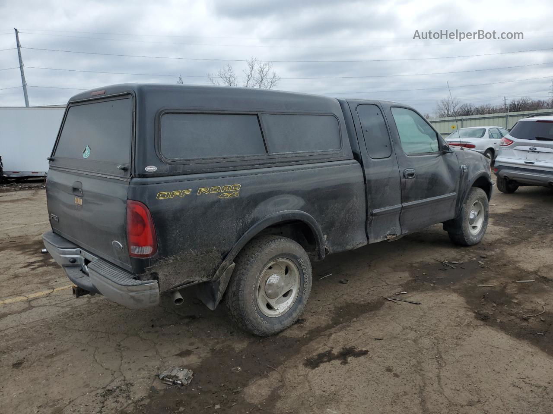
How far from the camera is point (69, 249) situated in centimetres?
359

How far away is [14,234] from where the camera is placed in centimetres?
759

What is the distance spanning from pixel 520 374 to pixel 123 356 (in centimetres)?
303

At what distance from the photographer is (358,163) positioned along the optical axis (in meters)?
4.22

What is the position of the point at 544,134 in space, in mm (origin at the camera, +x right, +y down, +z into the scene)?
(5558, -1500, 8539)

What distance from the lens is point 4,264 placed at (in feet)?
18.9

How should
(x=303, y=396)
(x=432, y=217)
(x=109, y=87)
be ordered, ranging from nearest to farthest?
(x=303, y=396) → (x=109, y=87) → (x=432, y=217)

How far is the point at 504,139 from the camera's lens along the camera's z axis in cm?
930

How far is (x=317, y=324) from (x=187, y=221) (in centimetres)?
165

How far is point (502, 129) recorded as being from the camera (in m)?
17.0

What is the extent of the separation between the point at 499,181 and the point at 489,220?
3.20 meters

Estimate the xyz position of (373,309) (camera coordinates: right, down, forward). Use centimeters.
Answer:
(96, 102, 407)

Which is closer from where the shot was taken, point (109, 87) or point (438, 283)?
point (109, 87)

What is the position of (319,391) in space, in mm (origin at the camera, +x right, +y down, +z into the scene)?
(296, 1273, 2838)

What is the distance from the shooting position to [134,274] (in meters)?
2.90

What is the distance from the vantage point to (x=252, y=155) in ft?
11.2

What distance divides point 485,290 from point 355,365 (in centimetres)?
215

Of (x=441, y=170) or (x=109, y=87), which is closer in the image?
(x=109, y=87)

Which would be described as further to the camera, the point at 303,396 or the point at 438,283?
the point at 438,283

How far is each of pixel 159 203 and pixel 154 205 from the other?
0.13 feet

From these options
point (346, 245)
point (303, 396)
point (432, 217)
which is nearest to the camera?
point (303, 396)

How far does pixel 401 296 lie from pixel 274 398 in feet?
6.87

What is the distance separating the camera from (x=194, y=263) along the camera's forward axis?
10.0 feet
